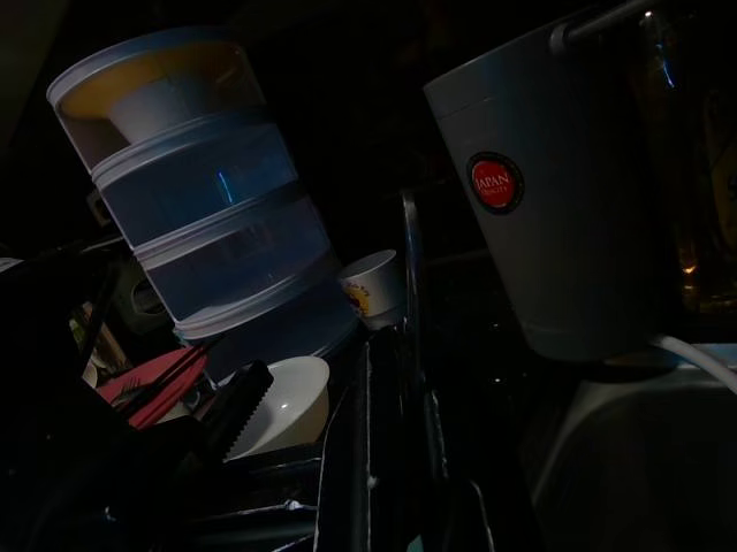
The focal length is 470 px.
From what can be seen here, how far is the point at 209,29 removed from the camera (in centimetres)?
52.3

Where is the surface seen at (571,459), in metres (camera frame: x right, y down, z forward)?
(0.147, 0.136, 0.332)

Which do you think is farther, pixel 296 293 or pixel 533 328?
pixel 296 293

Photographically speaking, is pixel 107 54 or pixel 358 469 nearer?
pixel 358 469

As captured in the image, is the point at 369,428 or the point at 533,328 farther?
the point at 533,328

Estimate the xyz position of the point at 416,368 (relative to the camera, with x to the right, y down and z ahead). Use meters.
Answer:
(0.009, 0.018, 0.083)

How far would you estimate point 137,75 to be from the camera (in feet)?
1.639

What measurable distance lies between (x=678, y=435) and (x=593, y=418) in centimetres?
6.1

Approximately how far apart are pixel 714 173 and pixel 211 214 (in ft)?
1.594

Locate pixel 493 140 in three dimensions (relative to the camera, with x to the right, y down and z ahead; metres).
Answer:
(0.080, -0.082, 0.295)

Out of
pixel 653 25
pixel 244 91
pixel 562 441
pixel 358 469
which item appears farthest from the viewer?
pixel 244 91

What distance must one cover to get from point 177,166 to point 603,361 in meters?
0.483

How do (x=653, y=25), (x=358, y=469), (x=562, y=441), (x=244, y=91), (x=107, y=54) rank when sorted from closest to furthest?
1. (x=358, y=469)
2. (x=653, y=25)
3. (x=562, y=441)
4. (x=107, y=54)
5. (x=244, y=91)

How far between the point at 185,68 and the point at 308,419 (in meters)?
0.407

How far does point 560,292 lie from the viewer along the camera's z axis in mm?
333

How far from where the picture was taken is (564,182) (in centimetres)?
29.4

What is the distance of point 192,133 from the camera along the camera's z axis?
52.7 cm

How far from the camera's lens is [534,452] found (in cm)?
32.3

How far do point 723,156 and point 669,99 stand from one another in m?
0.052

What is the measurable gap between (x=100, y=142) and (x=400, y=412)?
58.7 centimetres

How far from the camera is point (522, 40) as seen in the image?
26.7cm

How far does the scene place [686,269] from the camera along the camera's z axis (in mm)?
347

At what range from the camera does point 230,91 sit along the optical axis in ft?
1.819
